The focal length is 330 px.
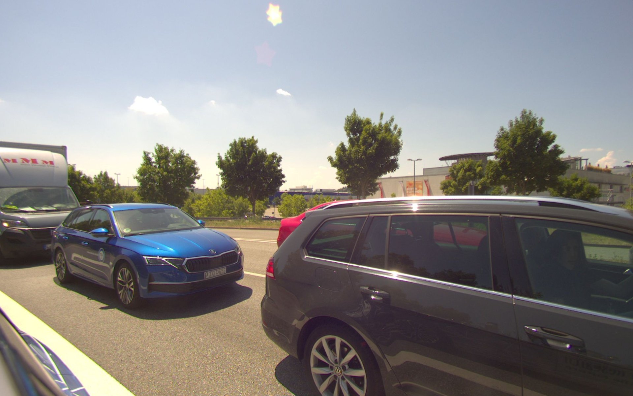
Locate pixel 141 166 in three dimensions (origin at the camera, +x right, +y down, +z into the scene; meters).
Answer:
(-19.80, -3.43, 38.36)

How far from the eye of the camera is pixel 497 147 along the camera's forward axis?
25.1 m

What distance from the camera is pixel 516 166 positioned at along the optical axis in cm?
2397

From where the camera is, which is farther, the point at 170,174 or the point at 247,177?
the point at 170,174

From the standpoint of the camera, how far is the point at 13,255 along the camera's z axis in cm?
796

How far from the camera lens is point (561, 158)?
23392mm

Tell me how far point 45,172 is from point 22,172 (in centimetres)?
54

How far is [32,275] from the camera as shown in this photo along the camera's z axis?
23.1ft

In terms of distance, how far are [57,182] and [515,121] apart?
27.3 meters

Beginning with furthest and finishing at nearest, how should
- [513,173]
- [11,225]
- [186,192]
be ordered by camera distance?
[186,192], [513,173], [11,225]

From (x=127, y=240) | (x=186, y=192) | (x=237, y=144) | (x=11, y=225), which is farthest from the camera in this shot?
(x=186, y=192)

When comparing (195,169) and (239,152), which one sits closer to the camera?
(239,152)

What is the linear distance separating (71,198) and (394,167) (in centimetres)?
1991

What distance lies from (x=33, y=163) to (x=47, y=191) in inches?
36.8

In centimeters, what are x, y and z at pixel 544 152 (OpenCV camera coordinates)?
(1791, -331, 2530)

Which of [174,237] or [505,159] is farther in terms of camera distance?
[505,159]

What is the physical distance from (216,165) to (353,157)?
1657 cm

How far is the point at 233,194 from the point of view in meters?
35.8

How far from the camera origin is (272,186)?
34521 millimetres

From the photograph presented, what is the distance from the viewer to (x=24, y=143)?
9.93m

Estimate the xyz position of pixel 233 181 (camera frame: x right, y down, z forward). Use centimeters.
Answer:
(-801, -149, 3363)

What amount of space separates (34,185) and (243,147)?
25274 millimetres

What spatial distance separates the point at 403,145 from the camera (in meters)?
25.1
